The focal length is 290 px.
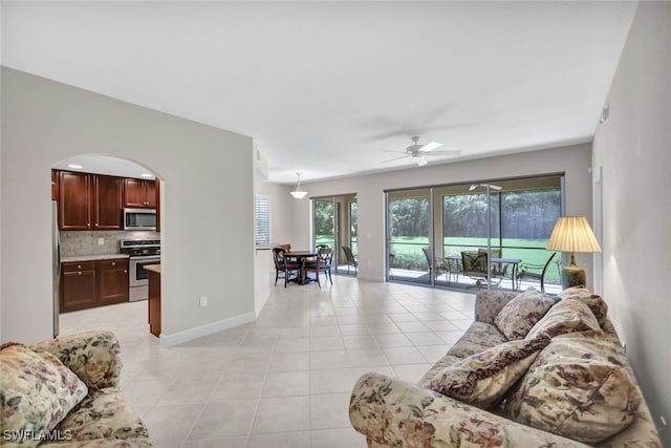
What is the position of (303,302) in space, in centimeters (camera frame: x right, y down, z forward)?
(-57, 140, 512)

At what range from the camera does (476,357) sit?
131 cm

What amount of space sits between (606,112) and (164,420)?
4.64m

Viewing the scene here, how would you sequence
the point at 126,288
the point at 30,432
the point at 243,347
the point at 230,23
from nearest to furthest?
the point at 30,432, the point at 230,23, the point at 243,347, the point at 126,288

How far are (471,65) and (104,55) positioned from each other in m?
2.84

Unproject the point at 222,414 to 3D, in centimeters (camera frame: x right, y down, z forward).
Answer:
(-83, 140, 210)

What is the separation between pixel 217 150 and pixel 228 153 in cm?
15

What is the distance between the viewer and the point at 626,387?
3.03ft

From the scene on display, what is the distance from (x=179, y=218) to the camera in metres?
3.38

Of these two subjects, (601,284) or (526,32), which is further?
(601,284)

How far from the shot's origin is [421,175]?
20.9 ft

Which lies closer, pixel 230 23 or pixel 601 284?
pixel 230 23

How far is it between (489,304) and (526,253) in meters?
3.52

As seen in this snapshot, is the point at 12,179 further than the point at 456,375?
Yes

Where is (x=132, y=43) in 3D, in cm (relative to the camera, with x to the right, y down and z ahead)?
(-143, -127, 202)

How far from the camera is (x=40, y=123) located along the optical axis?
243 centimetres

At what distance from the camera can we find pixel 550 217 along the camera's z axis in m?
5.16

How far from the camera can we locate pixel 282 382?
2.53m

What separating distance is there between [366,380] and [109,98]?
344cm

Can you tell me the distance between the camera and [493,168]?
17.8 ft

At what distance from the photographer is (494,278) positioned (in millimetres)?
5824

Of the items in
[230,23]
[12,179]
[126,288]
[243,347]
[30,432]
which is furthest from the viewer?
[126,288]

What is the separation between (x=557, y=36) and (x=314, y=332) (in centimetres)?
367
